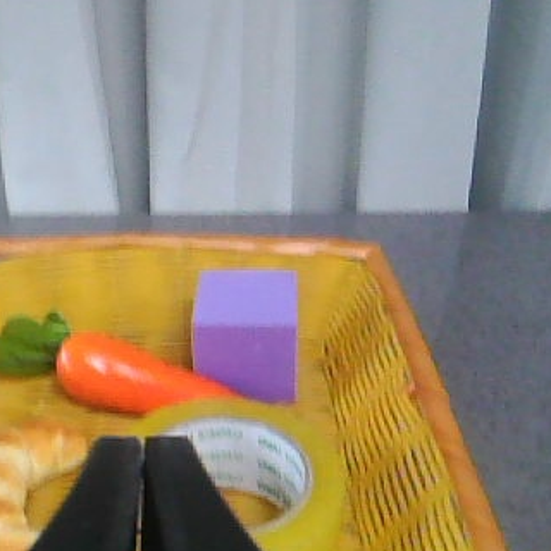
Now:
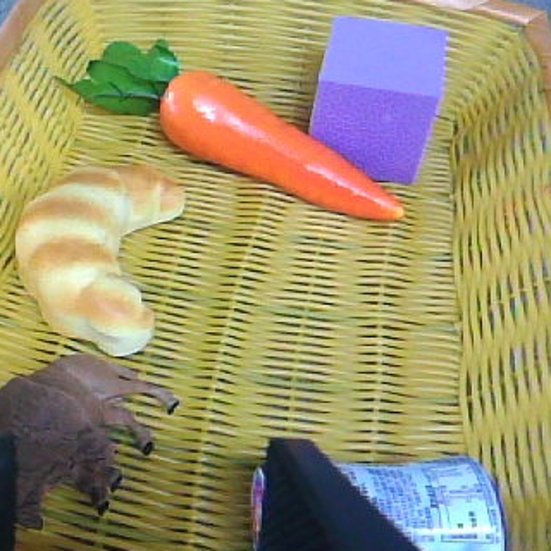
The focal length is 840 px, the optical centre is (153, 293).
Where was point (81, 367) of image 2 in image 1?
out of view
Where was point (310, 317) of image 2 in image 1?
hidden
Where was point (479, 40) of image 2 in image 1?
[329, 275]
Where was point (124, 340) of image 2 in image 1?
out of view
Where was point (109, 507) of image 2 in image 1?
out of view
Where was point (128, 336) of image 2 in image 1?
out of view
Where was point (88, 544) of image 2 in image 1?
out of view
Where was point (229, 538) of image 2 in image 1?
out of view
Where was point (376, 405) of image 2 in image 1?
out of view
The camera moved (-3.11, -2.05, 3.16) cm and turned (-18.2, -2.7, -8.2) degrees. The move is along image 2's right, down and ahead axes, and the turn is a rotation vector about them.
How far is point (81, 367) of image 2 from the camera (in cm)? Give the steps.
Match in image 1: out of view, so can't triangulate
Estimated depth ~ 35.2 cm
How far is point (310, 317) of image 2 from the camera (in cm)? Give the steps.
Match in image 1: hidden, so can't triangulate
Estimated depth ~ 39.5 cm
